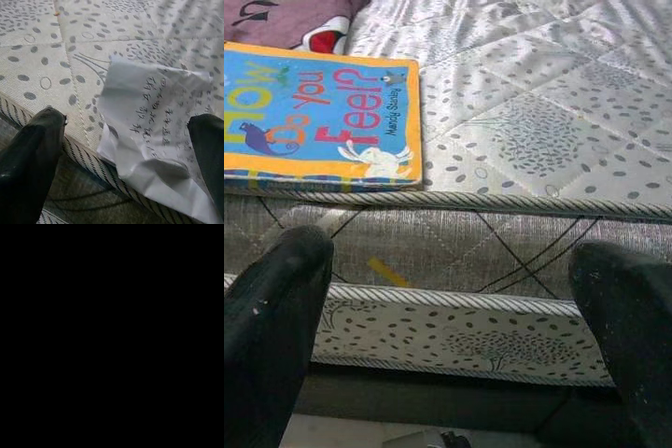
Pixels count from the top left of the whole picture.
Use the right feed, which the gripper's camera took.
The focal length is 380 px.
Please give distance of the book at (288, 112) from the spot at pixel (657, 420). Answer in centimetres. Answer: 28.3 centimetres
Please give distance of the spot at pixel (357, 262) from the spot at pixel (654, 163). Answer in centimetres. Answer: 21.6 centimetres
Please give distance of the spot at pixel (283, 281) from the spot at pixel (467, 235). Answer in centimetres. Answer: 17.7 centimetres
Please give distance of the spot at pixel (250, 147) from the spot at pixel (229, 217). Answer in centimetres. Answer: 4.8 centimetres
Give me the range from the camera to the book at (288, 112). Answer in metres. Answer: 0.275 metres
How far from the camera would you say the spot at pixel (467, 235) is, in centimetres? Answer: 24.0 centimetres
